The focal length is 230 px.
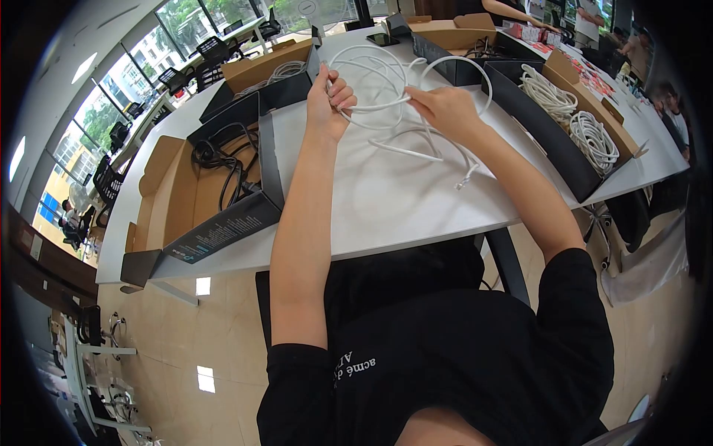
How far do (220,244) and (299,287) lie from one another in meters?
0.19

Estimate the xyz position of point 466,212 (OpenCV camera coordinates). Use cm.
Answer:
(15.5, -2.2, 29.3)

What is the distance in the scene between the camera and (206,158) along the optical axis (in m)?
0.46

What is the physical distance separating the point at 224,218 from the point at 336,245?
168 millimetres

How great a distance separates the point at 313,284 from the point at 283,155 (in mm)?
281

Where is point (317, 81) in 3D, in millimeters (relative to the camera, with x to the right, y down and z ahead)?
(-52, -199, 262)

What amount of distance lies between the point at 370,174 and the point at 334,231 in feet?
0.35

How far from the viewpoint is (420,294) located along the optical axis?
39.8 centimetres

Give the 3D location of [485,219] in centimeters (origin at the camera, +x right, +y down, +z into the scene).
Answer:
(18.3, -1.2, 28.4)

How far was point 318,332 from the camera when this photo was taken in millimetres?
253

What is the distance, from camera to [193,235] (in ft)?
0.95

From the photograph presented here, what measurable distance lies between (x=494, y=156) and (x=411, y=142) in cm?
14.8

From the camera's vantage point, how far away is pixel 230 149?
1.499 ft

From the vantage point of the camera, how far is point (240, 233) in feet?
1.09

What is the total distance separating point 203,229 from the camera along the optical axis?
11.38 inches

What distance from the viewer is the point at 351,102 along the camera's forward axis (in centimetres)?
28.5

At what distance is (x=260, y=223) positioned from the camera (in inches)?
13.04
